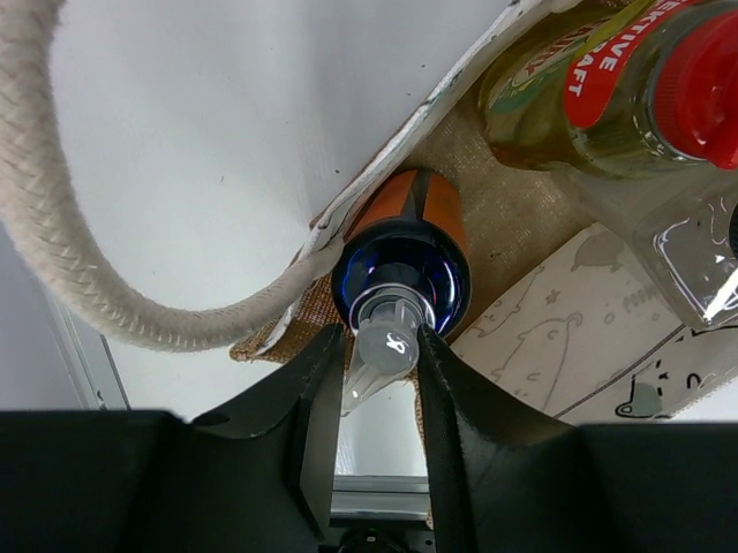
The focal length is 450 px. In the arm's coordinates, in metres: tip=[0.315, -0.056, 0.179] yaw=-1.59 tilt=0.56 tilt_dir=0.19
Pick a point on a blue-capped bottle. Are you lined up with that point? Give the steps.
Blue-capped bottle: at (400, 273)
Spot straight below the gripper: (377, 335)
Gap right in the image: about 0.007 m
Gap up in the image: about 0.017 m
Image right, in the arm's axes = (cos(yaw), sin(yaw)) = (cos(-1.59), sin(-1.59)) = (-0.019, -1.000)
Image up, in the arm's axes = (-sin(yaw), cos(yaw)) = (1.000, -0.019)
Move = gap right * image right + gap up * image up = 0.007 * (-0.019, -1.000) + 0.017 * (1.000, -0.019) = (0.017, -0.007) m
Target = tip + move = (0.315, -0.056) + (0.017, -0.007) = (0.332, -0.063) m
Length of the move = sqrt(0.017^2 + (-0.007)^2) = 0.018 m
Lined up (within 0.02 m)? 0.018 < 0.02, so yes
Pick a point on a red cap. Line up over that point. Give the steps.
Red cap: at (695, 100)
Spot straight below the gripper: (377, 335)
Gap right in the image: about 0.069 m
Gap up in the image: about 0.070 m
Image right, in the arm's axes = (cos(yaw), sin(yaw)) = (cos(-1.59), sin(-1.59)) = (-0.019, -1.000)
Image up, in the arm's axes = (-sin(yaw), cos(yaw)) = (1.000, -0.019)
Move = gap right * image right + gap up * image up = 0.069 * (-0.019, -1.000) + 0.070 * (1.000, -0.019) = (0.069, -0.070) m
Target = tip + move = (0.315, -0.056) + (0.069, -0.070) = (0.384, -0.126) m
Length of the move = sqrt(0.069^2 + (-0.070)^2) = 0.098 m
Lined up to begin with (within 0.02 m)? 0.098 >= 0.02, so no
